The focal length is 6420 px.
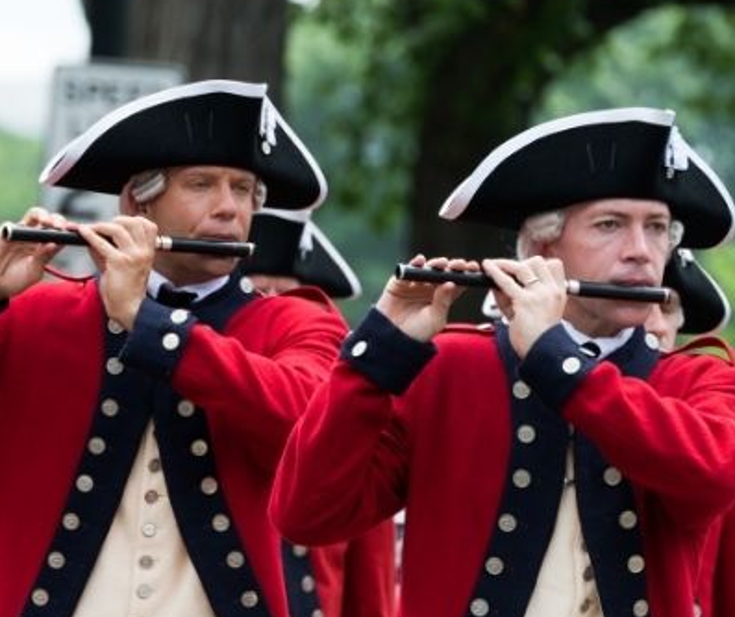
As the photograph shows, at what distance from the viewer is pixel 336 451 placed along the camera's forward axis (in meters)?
13.1

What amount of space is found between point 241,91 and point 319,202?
0.67 m

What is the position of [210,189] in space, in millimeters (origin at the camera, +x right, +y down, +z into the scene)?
(-353, -266, 14409)

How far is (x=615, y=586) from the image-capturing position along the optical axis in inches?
517

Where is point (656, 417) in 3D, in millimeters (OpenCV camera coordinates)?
(576, 218, 12812)

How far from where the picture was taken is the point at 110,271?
13.7 m

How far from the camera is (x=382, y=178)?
42.8 metres

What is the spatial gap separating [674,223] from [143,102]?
133 centimetres

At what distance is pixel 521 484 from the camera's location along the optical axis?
13176mm

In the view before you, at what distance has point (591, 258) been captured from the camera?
529 inches

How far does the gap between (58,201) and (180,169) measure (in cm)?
1289

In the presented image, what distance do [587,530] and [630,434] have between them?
48cm

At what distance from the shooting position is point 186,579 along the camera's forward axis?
1414cm

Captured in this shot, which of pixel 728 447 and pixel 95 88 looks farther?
pixel 95 88

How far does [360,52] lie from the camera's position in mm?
45813

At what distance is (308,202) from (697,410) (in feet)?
6.06

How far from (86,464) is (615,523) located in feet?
4.89

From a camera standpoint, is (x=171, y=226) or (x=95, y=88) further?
(x=95, y=88)

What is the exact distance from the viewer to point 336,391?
1310cm

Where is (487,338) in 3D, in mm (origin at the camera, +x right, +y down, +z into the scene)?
(253, 62, 13514)

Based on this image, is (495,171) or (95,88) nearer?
(495,171)
